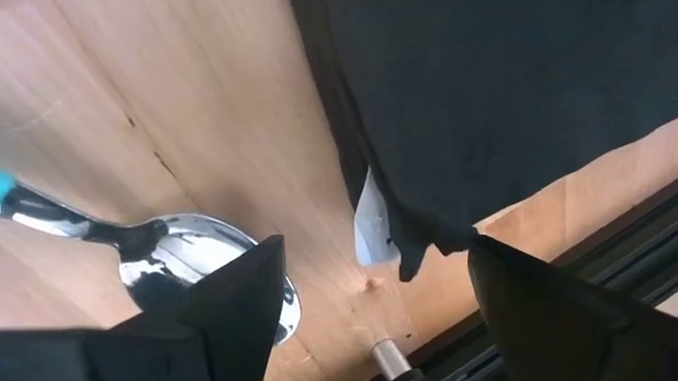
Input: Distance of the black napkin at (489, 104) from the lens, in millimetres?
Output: About 125 millimetres
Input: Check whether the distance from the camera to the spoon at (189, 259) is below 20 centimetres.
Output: Yep
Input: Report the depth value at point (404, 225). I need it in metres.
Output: About 0.127 metres
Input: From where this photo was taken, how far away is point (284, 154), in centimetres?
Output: About 11.3 centimetres
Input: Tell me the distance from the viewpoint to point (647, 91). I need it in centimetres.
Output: About 15.1 centimetres
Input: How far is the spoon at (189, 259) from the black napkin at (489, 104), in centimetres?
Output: About 10.7 centimetres
